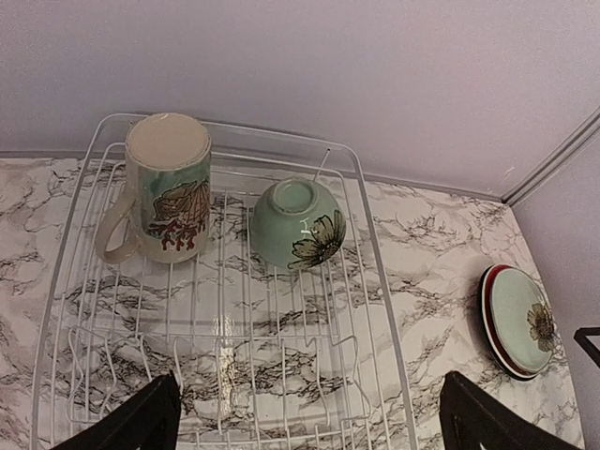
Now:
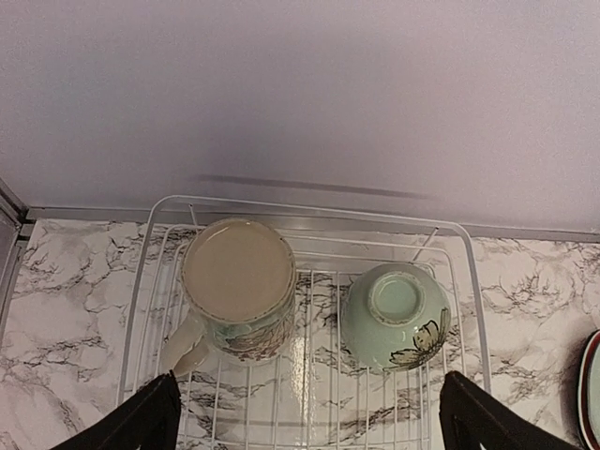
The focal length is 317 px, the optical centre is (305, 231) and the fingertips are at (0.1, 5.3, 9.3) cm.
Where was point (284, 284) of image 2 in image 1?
[202, 148]
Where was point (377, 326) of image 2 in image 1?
[278, 218]
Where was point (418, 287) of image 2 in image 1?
[312, 187]
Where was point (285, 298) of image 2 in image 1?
[202, 157]
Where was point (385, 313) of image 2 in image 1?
[285, 206]
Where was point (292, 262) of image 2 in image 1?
[209, 137]
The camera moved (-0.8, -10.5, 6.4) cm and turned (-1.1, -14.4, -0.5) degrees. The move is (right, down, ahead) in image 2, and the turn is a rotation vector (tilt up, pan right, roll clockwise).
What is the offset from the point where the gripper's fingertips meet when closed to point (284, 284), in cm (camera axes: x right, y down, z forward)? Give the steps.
In image 1: (202, 148)
Lens distortion: small
With the camera's turn undone = (202, 148) rotated by (1.1, 14.4, 0.5) degrees = (285, 145)
Shift in y = 145 - 284 = -139 px
Pixels from centre = 145 - 231 = -86 px
Depth = (focal length * move down - pixels from centre * move ahead) / shift = (317 * (-10.5) - (-86) * 6.4) / (-139) = (-3328.5 - (-550.4)) / (-139) = -2778.1 / (-139) = 20.0 cm
Right of the camera = (x - centre x) * depth / focal length = (284 - 305) * 20.0 / 317 = -1.3 cm
Down from the camera = (y - centre y) * depth / focal length = (284 - 231) * 20.0 / 317 = 3.3 cm
Offset = (right, down, depth) - fingertips = (-1.3, 3.3, 20.0) - (0.1, 5.3, 9.3) = (-1.4, -2.0, 10.7) cm
Between the fingers? no
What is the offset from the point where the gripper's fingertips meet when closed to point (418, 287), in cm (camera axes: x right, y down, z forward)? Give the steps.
In image 1: (312, 187)
Lens distortion: small
With the camera's turn undone = (312, 187) rotated by (1.1, 14.4, 0.5) degrees = (394, 179)
Shift in y = 179 - 287 = -108 px
Pixels from centre = 179 - 231 = -52 px
Depth = (focal length * move down - pixels from centre * move ahead) / shift = (317 * (-10.5) - (-52) * 6.4) / (-108) = (-3328.5 - (-332.8)) / (-108) = -2995.7 / (-108) = 27.7 cm
Right of the camera ~ 10.4 cm
Down from the camera ~ 5.2 cm
Offset = (right, down, depth) - fingertips = (10.4, 5.2, 27.7) - (0.1, 5.3, 9.3) = (10.3, -0.1, 18.4) cm
Between the fingers? no
